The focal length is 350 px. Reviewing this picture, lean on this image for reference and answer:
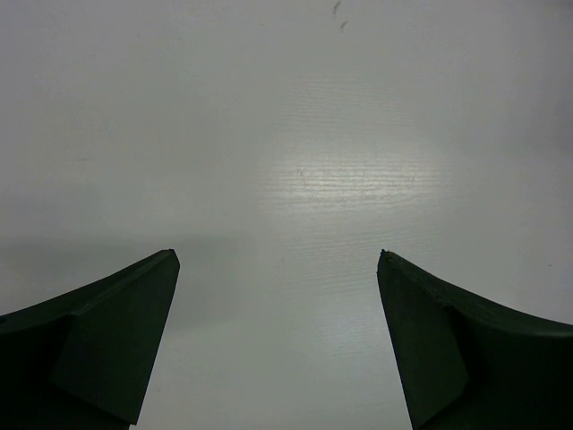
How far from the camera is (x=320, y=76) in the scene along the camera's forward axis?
0.320 metres

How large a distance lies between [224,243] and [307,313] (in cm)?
10.2

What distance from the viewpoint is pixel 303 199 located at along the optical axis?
32.2cm

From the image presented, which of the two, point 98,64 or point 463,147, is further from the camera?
point 463,147

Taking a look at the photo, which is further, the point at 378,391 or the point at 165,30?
the point at 378,391

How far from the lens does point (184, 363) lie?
30.6cm

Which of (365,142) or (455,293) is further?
(365,142)

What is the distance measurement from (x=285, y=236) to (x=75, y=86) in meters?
0.211

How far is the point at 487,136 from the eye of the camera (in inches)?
14.17

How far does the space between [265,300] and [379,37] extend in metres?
0.268

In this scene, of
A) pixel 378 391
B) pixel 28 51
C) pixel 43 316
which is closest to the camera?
pixel 43 316

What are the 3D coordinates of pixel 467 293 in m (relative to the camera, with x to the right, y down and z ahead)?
(0.048, 0.021, 0.093)

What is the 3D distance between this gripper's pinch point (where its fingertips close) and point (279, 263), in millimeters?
172

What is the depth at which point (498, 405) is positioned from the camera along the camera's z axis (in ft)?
0.221

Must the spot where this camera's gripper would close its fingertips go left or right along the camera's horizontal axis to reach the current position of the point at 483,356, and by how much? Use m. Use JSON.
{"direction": "right", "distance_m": 0.045}

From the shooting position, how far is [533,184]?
37.5 cm

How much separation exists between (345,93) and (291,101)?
52mm

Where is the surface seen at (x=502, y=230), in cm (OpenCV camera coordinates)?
(22.6, 1.6, 36.9)

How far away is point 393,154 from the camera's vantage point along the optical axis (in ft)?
1.111

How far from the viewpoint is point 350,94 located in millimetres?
327

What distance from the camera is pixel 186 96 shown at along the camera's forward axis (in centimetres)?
29.6

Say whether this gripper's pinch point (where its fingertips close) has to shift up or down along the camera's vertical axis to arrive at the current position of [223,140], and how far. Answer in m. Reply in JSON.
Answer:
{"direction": "up", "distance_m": 0.084}

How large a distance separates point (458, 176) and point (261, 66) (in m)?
0.221

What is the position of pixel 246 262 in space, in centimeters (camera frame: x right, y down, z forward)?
(-3.8, 4.2, 31.3)

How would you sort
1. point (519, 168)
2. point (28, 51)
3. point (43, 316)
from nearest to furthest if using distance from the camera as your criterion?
1. point (43, 316)
2. point (28, 51)
3. point (519, 168)

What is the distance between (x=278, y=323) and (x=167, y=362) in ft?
0.334

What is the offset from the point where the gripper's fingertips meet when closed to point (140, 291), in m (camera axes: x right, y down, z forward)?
(-0.042, 0.006, -0.036)
